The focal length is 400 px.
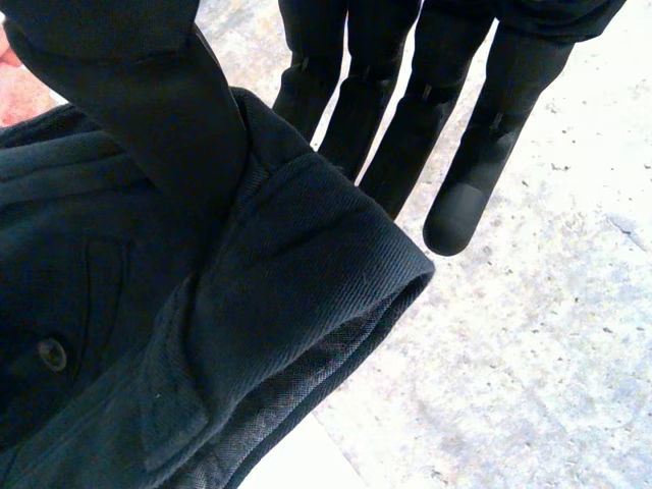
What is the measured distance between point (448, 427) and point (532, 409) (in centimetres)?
12.7

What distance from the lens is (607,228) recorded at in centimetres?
59.5

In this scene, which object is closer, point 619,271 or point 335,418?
point 619,271

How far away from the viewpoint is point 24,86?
1.787 ft

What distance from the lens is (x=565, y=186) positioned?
61.6 centimetres

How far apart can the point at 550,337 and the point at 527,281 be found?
0.089 meters

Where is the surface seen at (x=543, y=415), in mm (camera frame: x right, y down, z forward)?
(330, 260, 593)

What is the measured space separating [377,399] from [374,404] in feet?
0.033

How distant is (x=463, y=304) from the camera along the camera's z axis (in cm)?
64.0

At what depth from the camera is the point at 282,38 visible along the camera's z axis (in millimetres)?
776

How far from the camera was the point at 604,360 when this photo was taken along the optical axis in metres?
0.578

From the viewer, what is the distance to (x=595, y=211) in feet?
1.973

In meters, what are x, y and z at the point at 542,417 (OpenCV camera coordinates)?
(0.328, 0.263, 0.593)

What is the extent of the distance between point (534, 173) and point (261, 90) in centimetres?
51.2

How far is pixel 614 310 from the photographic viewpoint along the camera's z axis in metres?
0.581

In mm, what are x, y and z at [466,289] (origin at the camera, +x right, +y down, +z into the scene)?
(230, 78, 641)

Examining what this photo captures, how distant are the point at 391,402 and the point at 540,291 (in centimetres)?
29.2

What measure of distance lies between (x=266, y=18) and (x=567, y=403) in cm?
85.5

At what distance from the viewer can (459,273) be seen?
64.6 centimetres
